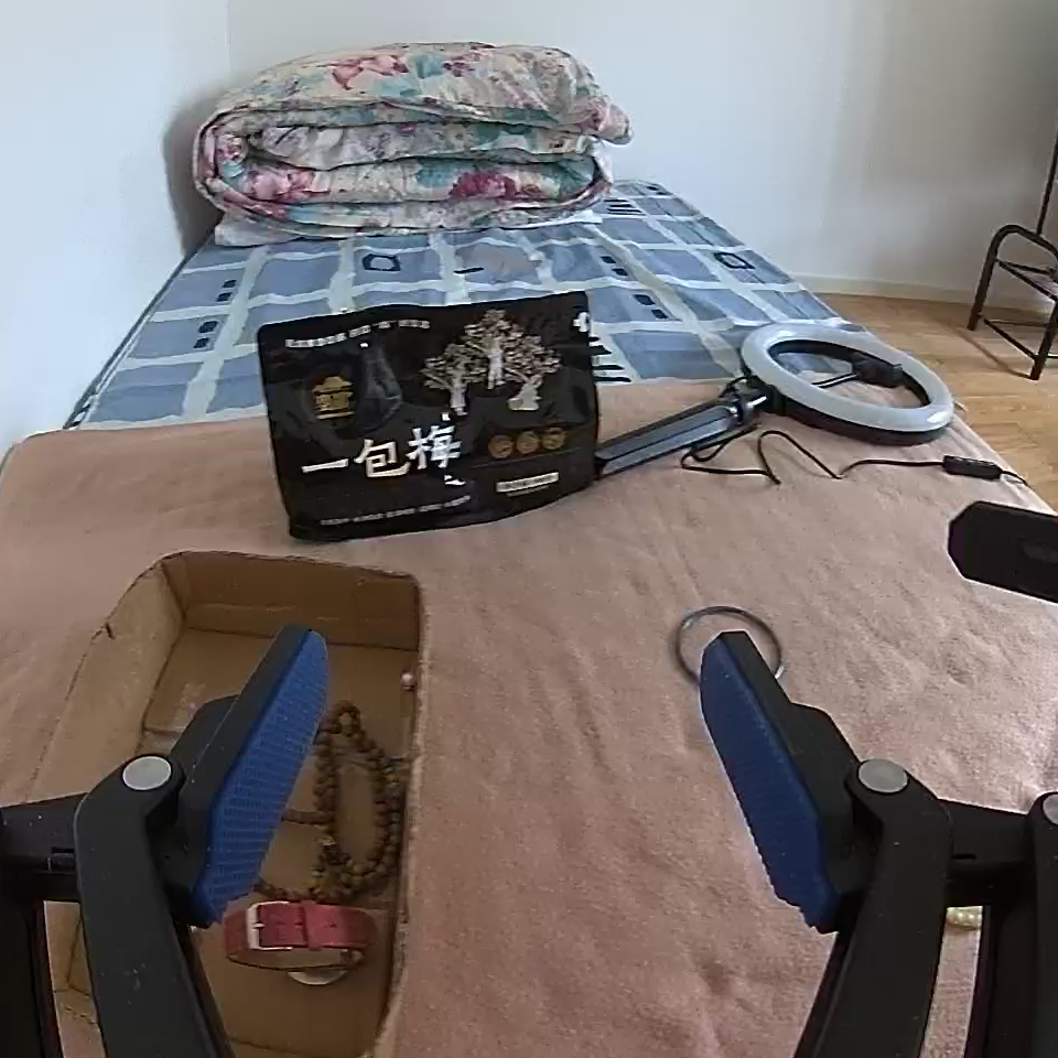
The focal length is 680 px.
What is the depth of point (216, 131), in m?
0.919
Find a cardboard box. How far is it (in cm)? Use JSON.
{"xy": [196, 622], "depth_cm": 38.3}
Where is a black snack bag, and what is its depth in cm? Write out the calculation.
Location: (405, 418)
Edge pixels: (270, 433), (596, 394)
Span in the image = √((596 - 270)² + (433 - 394)²) = 328 px
Real span ≈ 23.2 cm
Depth = focal length · real span / span in the image = 680 · 23.2 / 328 = 48.1 cm
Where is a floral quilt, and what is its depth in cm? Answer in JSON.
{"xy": [410, 133], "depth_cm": 103.1}
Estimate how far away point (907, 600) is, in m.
0.428
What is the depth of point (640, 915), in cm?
26.2
